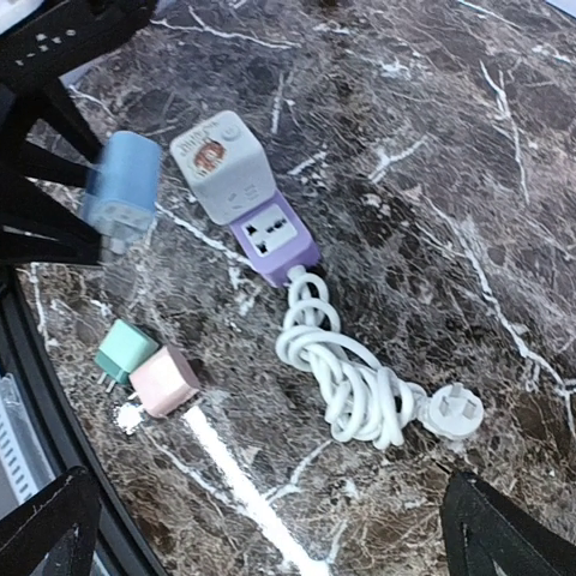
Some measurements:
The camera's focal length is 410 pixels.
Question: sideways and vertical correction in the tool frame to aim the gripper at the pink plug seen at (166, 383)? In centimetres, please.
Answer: To center the pink plug seen at (166, 383) on the tool axis, the gripper moves 8.1 cm to the left and 10.8 cm down.

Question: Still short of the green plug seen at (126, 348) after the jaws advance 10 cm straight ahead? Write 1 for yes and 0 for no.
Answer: 1

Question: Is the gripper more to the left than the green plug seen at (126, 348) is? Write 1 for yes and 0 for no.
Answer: 0

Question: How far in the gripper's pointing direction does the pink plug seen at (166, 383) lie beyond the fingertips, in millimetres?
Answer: Around 179 mm forward.

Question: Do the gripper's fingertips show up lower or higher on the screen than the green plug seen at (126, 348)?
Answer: The gripper's fingertips are lower in the photo.

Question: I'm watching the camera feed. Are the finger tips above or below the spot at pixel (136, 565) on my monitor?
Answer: The finger tips appear above the spot at pixel (136, 565) in the picture.

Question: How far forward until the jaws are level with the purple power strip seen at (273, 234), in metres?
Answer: 0.236 m.

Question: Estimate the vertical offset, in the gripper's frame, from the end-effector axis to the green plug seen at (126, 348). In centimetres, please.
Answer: For the arm to point straight at the green plug seen at (126, 348), its up/down shift in the gripper's frame is 9.6 cm down.

